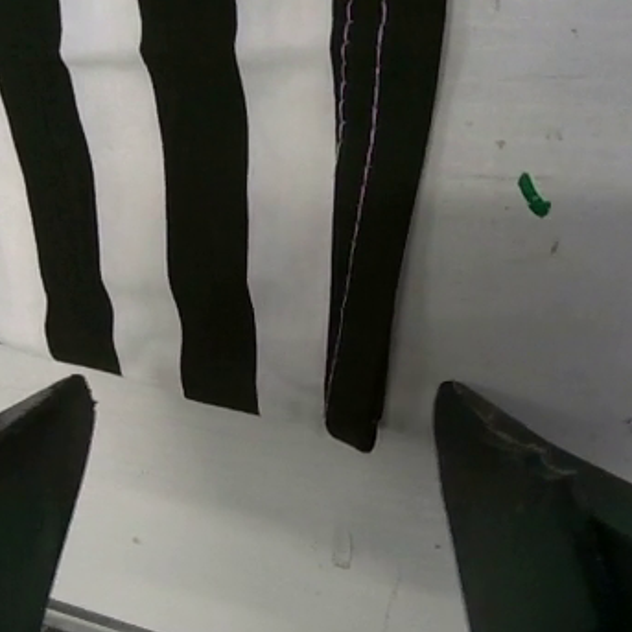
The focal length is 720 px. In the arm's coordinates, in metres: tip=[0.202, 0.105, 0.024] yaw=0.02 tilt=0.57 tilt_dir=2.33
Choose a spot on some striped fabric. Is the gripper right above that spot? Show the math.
Striped fabric: at (89, 115)
Where the gripper would land: (290, 364)
Offset right in the picture ≈ -0.045 m
Offset up in the picture ≈ 0.052 m
Picture right, in the arm's axes = (cos(yaw), sin(yaw)) = (cos(0.02), sin(0.02)) = (1.000, 0.020)
Picture up, in the arm's axes = (-sin(yaw), cos(yaw)) = (-0.020, 1.000)
Move = offset right × picture right + offset up × picture up = -0.045 × (1.000, 0.020) + 0.052 × (-0.020, 1.000) = (-0.046, 0.051) m
Target = tip + move = (0.202, 0.105) + (-0.046, 0.051) = (0.156, 0.156) m
Length of the move = √((-0.046)² + 0.051²) = 0.069 m
Lined up (within 0.02 m)? 0.069 ≥ 0.02, so no
